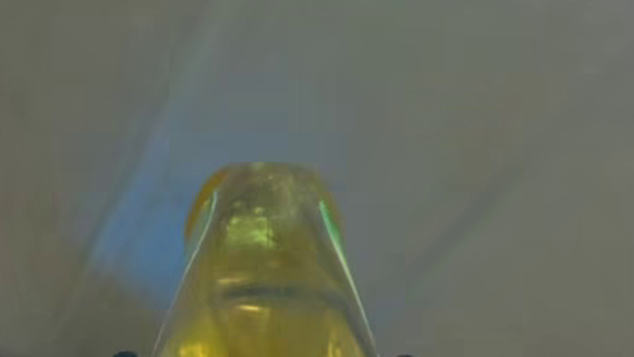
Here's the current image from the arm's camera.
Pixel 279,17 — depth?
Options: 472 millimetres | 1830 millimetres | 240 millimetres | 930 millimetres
240 millimetres
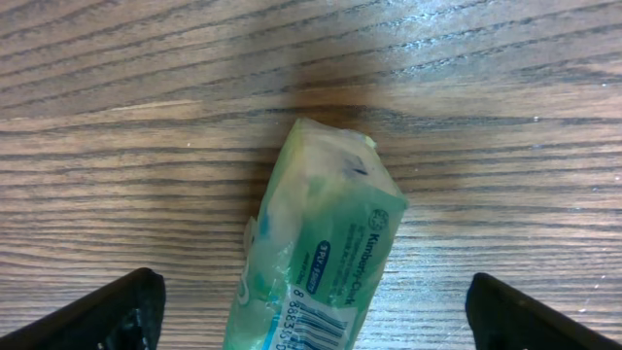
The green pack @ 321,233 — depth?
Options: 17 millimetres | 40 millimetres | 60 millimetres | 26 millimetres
60 millimetres
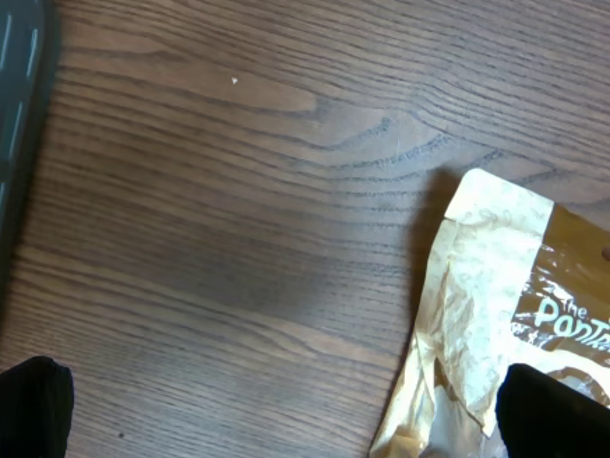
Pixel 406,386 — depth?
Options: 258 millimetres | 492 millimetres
258 millimetres
